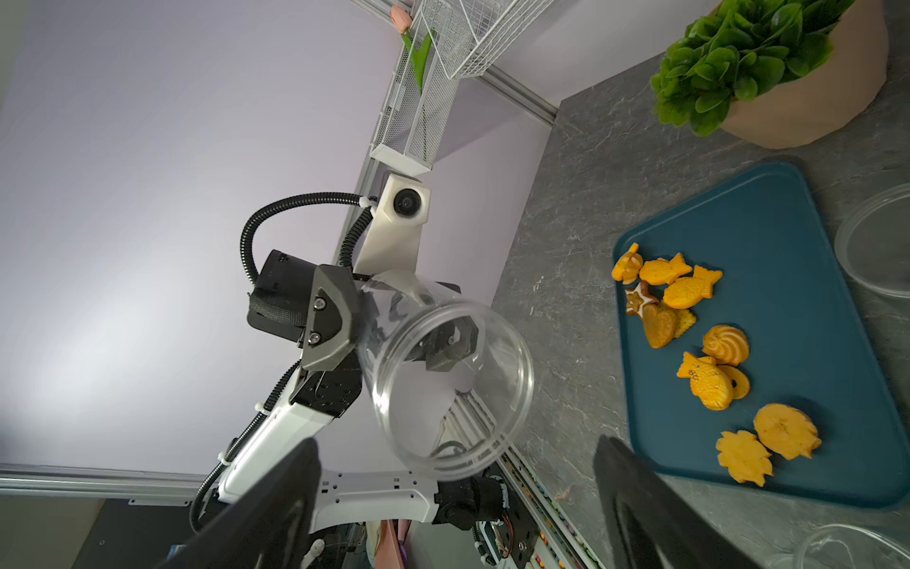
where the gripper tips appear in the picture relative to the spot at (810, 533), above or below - Above.
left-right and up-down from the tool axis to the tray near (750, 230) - Right 324 mm and down 28 mm.
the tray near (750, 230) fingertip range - 429 mm.
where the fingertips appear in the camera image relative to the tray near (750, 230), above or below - Below.
